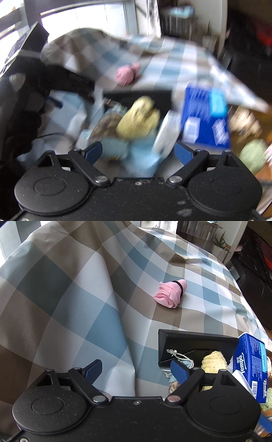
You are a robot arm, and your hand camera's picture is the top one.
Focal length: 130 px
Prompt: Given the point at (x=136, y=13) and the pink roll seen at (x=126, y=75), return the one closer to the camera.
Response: The pink roll seen at (x=126, y=75).

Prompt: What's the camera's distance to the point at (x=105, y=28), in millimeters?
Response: Roughly 2172 millimeters.

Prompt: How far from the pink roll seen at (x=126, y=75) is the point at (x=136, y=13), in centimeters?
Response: Roughly 115.5 centimeters.

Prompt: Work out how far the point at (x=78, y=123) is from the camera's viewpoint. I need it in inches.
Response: Roughly 11.0 inches.

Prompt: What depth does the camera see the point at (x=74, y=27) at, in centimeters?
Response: Roughly 223.0 centimeters.

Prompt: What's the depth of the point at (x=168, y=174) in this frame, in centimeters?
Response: Roughly 19.7 centimeters.

